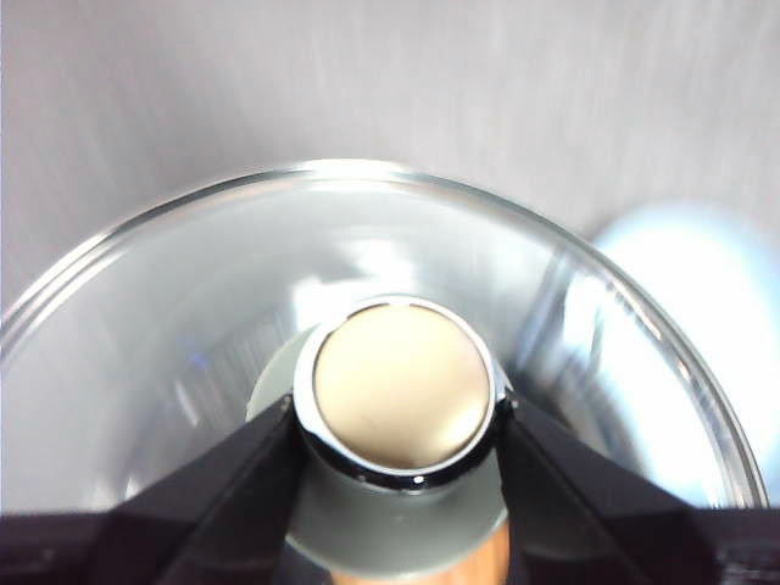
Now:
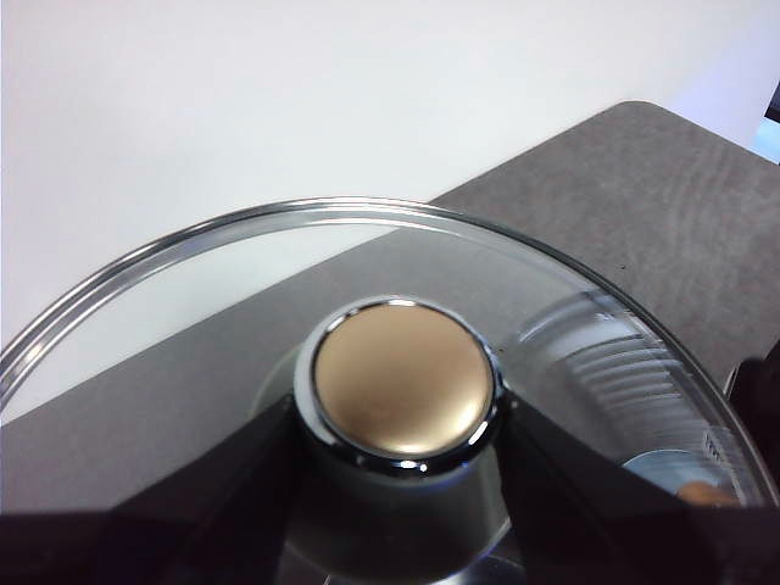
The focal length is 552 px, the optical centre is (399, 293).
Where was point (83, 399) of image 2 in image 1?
out of view
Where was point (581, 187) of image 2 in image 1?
out of view
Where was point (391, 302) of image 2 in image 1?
moved
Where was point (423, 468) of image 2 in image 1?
moved
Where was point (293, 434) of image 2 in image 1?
on the gripper
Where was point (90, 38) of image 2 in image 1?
out of view
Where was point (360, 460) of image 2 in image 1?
moved
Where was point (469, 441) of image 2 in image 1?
moved
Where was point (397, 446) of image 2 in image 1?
moved
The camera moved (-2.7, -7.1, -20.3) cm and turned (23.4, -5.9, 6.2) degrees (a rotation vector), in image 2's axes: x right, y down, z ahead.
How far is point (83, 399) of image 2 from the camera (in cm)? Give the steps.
Match in image 1: out of view, so can't triangulate
Estimated depth ≈ 66.7 cm
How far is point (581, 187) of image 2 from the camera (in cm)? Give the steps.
Match in image 1: out of view, so can't triangulate
Estimated depth ≈ 88.0 cm
